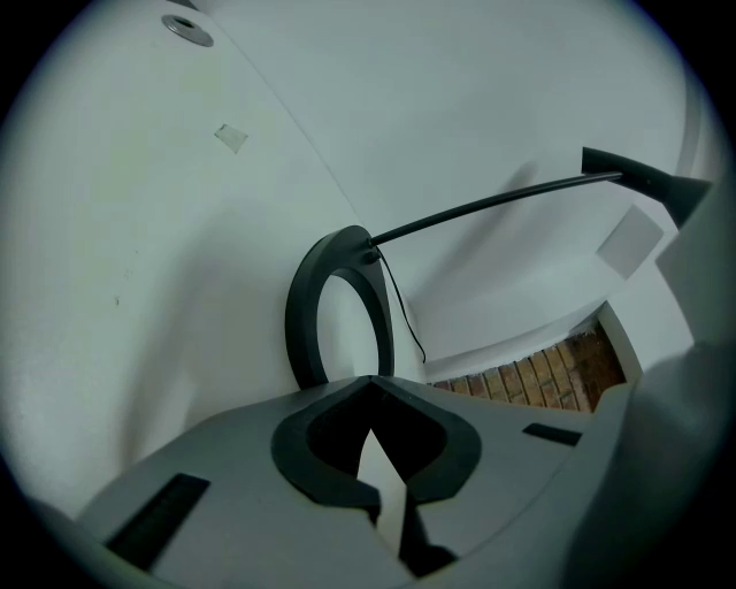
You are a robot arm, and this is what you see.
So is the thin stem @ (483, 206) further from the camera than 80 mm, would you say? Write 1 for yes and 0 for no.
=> 1
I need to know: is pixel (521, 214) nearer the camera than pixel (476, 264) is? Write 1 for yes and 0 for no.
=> 1
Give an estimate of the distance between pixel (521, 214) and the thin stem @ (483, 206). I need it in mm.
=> 224 mm
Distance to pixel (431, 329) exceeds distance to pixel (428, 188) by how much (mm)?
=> 214 mm
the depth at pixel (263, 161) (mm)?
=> 100 mm
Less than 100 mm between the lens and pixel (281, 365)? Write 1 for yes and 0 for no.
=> 1
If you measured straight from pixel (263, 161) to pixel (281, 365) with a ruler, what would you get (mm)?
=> 141 mm
